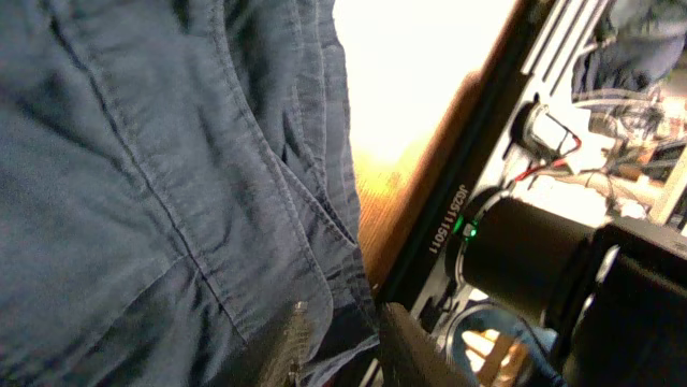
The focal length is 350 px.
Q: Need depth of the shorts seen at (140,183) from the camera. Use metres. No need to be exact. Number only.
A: 0.12
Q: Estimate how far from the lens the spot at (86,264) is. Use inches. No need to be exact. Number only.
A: 5
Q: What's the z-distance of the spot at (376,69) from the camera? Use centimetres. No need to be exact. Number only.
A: 17
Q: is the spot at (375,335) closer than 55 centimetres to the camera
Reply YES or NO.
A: YES.
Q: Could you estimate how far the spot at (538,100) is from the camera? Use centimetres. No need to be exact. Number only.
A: 22
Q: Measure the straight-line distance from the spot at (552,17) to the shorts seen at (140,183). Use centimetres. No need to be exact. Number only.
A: 26
